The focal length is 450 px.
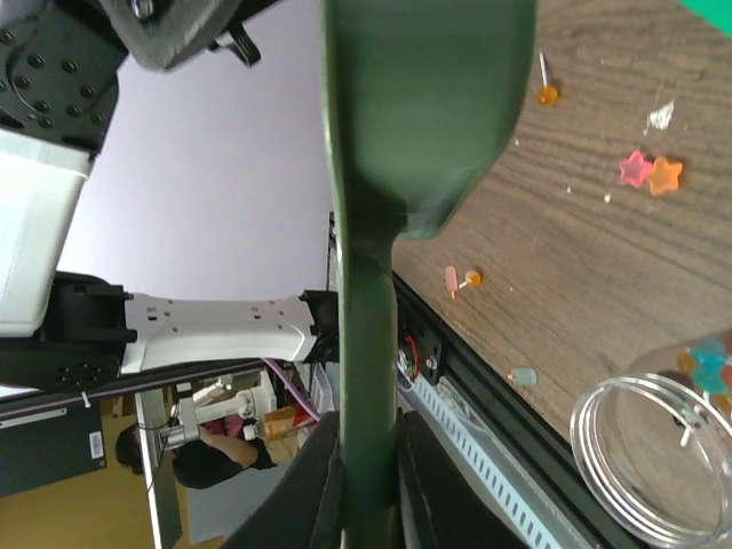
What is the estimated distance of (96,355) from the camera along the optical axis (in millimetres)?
388

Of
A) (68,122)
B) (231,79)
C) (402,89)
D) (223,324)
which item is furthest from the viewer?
(231,79)

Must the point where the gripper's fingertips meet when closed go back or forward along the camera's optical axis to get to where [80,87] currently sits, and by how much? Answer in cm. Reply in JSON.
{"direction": "forward", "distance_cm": 14.0}

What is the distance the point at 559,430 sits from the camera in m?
0.38

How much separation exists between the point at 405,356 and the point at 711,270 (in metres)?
0.39

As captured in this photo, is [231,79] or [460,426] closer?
[460,426]

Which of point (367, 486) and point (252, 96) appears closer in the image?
point (367, 486)

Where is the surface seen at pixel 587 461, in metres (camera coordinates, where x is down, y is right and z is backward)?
(0.084, 0.100, -0.198)

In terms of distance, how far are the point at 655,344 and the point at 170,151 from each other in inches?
25.97

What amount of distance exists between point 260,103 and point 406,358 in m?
0.45

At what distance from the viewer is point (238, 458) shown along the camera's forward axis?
77.74 inches

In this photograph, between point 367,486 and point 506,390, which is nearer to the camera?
point 367,486

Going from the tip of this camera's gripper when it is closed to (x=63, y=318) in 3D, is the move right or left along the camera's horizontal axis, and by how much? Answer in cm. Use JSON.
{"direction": "left", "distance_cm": 26.0}

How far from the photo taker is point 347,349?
77 mm

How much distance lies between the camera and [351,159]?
0.230ft

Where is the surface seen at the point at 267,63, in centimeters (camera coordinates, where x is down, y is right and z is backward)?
(-31.9, -14.6, -67.1)

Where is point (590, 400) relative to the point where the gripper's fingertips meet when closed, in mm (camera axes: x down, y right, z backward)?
(20, 96, -95)

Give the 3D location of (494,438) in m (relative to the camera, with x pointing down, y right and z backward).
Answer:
(0.169, 0.134, -0.456)

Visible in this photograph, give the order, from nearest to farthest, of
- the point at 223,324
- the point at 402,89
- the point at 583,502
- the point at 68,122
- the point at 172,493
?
the point at 402,89 → the point at 68,122 → the point at 583,502 → the point at 223,324 → the point at 172,493

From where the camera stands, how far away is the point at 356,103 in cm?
6.4

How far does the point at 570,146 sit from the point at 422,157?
30.7 centimetres

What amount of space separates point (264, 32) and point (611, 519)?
71.0 centimetres

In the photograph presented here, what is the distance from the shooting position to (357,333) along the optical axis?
0.08 metres

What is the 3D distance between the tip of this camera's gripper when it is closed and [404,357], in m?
0.51

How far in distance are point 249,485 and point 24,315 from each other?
267.9 cm

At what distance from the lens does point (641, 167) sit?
0.28 meters

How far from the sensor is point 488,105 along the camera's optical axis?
0.07 meters
